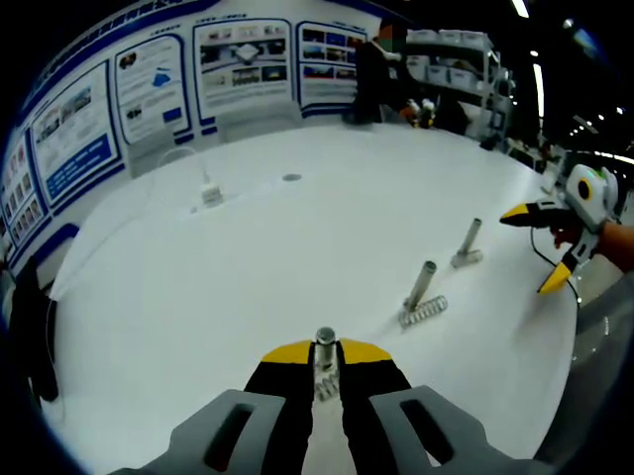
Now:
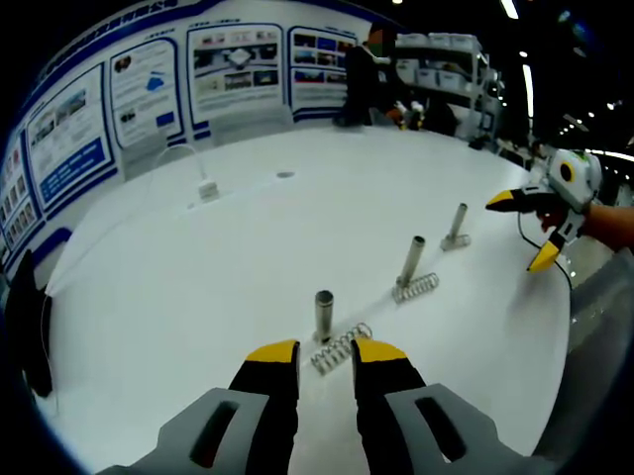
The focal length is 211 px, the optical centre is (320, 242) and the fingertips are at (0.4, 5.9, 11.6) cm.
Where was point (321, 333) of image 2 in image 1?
[323, 362]
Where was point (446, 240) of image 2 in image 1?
[457, 256]
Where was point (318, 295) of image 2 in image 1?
[320, 332]
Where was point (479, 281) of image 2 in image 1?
[489, 302]
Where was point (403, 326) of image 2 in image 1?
[410, 350]
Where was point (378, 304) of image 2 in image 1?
[384, 327]
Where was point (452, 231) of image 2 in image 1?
[464, 246]
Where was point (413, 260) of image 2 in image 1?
[422, 285]
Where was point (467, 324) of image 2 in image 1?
[473, 349]
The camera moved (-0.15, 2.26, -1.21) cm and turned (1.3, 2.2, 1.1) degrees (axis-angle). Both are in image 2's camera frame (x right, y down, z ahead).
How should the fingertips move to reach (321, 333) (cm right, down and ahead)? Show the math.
Match in image 1: (323, 362)
Lens distortion: too large to triangulate
Estimated depth ≈ 14.8 cm
Right of the camera ≈ 0.1 cm
Down from the camera ≈ 6.9 cm
Offset = (right, down, depth) - fingertips = (0.1, 6.9, 14.8) - (0.4, 5.9, 11.6) = (-0.3, 1.0, 3.2) cm
Would closing now pinch that exact spot? no
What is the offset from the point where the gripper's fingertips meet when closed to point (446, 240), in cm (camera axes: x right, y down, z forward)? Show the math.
Match in image 1: (457, 256)
Lens distortion: too large to triangulate
Estimated depth ≈ 24.8 cm
Right of the camera ≈ 16.9 cm
Down from the camera ≈ -0.3 cm
Offset = (right, down, depth) - fingertips = (16.9, -0.3, 24.8) - (0.4, 5.9, 11.6) = (16.5, -6.2, 13.2) cm
Would closing now pinch that exact spot? no
